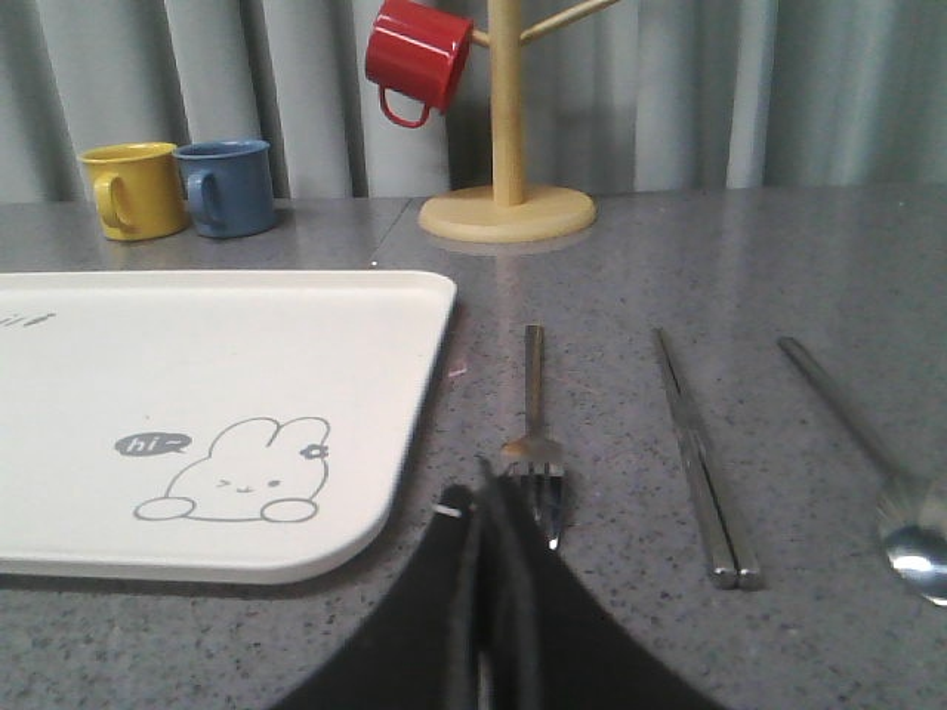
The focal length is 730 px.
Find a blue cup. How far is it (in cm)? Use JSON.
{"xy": [225, 173], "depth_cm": 57.7}
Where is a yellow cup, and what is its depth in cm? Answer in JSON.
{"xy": [136, 184], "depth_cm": 58.3}
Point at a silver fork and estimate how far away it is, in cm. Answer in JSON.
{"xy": [534, 457], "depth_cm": 26.1}
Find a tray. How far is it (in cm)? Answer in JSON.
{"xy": [204, 425], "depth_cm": 32.2}
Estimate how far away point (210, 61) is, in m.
0.67
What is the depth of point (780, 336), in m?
0.38
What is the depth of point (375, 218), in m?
0.64
